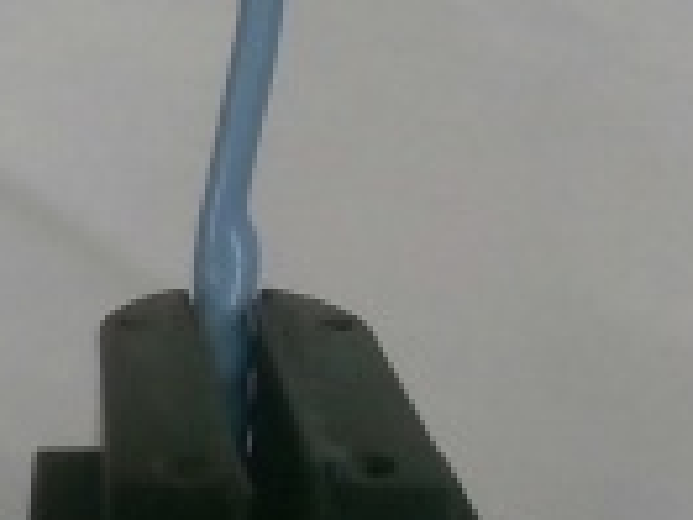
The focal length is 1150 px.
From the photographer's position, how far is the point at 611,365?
177 millimetres

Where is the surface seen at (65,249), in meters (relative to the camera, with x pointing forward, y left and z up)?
(0.175, 0.044, 0.002)

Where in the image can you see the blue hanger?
[259, 28]

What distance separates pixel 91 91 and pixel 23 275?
33mm

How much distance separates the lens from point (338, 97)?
188mm

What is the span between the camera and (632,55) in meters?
0.195

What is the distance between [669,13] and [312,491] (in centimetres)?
14.5

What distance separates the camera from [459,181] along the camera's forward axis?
18.5 centimetres

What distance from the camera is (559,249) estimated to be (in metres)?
0.182

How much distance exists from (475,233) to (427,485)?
11.0 centimetres

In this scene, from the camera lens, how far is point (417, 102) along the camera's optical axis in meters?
0.189

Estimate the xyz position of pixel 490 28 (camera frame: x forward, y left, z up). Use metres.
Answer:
(0.195, -0.022, 0.037)

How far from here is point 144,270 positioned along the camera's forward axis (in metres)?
0.175

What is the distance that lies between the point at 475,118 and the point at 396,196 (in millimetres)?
18

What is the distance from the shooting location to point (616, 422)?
0.173m
